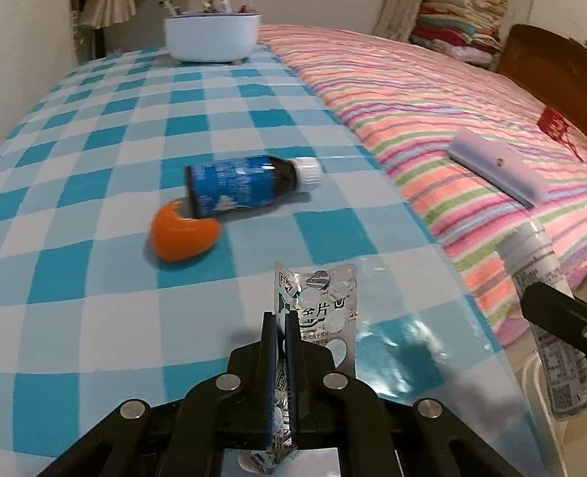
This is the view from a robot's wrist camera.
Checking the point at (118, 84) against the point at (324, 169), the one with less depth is the point at (324, 169).
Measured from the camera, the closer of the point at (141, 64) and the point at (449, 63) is the point at (141, 64).
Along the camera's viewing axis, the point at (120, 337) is 16.2 centimetres out.
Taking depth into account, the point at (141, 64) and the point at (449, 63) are 138.2 centimetres apart.
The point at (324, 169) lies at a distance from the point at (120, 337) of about 24.6 centimetres.
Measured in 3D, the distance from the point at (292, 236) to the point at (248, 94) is 31.5 centimetres.
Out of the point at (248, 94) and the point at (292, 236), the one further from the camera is the point at (248, 94).
